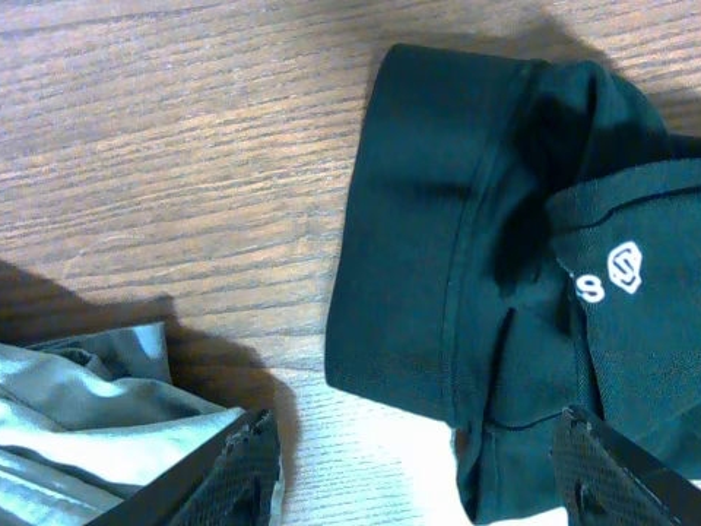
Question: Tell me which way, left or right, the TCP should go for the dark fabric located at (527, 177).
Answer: right

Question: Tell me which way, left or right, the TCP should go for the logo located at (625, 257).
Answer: right

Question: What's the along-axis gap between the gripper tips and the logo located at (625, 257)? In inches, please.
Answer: about 3.6 inches

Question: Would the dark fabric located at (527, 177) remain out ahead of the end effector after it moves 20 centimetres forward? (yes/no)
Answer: no

